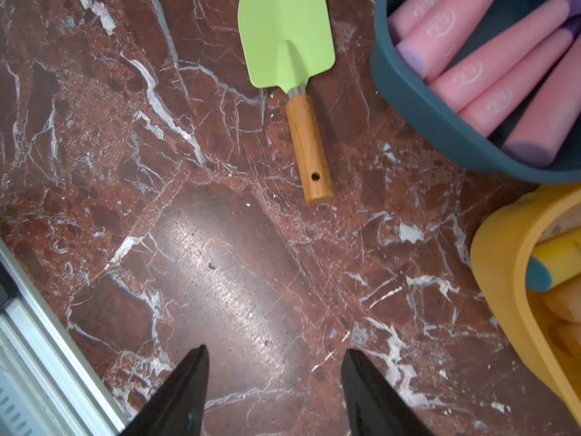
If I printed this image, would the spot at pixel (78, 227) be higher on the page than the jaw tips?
yes

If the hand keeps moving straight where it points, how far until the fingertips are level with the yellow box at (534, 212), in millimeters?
68 millimetres

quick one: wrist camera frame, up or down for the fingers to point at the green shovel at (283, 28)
up

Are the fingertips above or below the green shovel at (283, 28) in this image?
below

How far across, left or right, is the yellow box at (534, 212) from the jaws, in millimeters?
right by 151 millimetres

